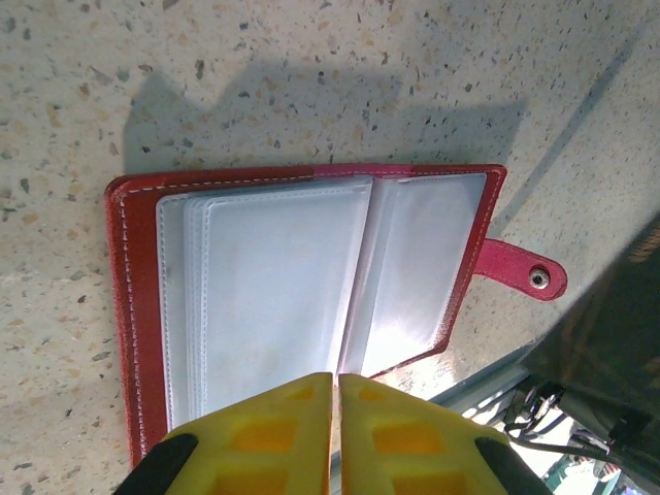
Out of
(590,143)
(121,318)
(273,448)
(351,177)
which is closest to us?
(273,448)

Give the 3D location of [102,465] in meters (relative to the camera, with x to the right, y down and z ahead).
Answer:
(-0.074, 0.071, 0.129)

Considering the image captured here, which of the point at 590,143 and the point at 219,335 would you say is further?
the point at 590,143

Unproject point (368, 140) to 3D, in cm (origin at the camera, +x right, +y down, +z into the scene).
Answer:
(1.3, -3.6, 13.6)

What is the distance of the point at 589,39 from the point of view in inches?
7.40

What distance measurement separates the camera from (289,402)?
0.074 m

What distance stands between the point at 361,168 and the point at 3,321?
0.105 meters

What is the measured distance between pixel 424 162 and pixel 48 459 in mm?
158

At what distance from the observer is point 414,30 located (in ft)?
0.416

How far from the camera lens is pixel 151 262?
0.101 meters

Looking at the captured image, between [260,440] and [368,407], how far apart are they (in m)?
0.020

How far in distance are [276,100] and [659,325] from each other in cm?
12.5

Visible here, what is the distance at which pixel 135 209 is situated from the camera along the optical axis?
9.3cm

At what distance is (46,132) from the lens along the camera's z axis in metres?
0.083

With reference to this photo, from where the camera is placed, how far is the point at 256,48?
10.1cm

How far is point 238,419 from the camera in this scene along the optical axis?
0.069 metres

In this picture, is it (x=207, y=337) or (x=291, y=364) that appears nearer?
(x=207, y=337)
